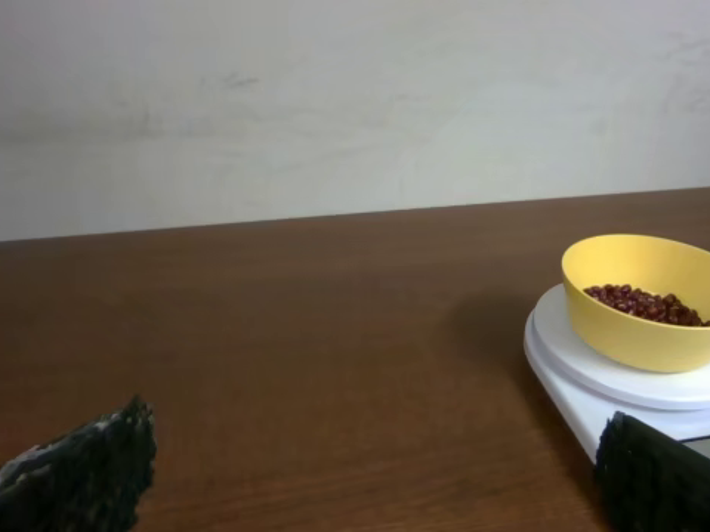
**Tell me which way, left or right, the TCP should go for the bowl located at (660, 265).**
right

**How far off is the bowl from whoever took this picture in m?**
0.365 metres

